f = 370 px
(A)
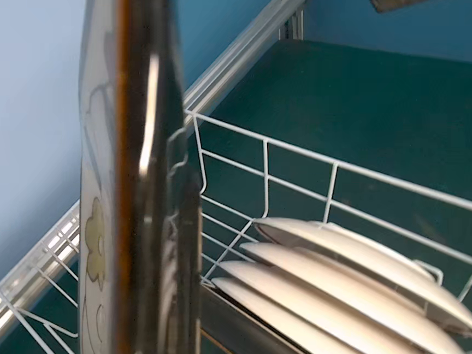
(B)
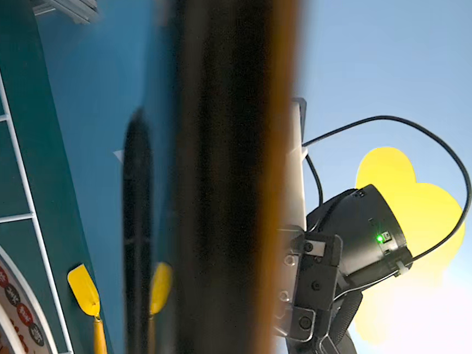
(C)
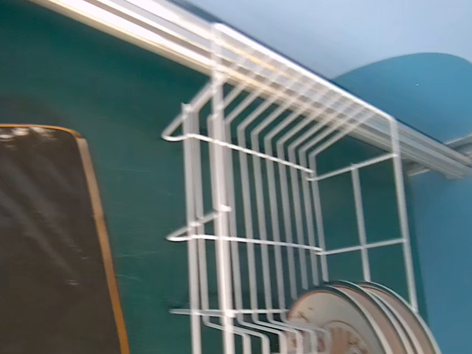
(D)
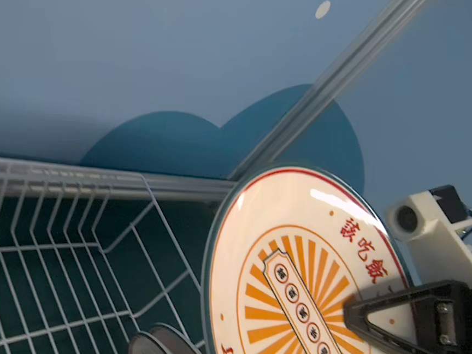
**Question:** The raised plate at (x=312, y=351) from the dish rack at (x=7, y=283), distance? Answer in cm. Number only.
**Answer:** 34.5

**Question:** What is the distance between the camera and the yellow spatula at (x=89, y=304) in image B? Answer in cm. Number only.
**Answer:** 59.4

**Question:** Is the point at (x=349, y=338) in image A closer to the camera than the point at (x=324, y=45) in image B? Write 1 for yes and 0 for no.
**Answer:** 1

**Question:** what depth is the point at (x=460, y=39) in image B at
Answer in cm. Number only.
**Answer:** 68.2

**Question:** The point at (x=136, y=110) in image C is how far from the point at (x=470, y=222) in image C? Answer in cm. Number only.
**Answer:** 71.8

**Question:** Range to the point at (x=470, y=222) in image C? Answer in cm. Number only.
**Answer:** 83.0

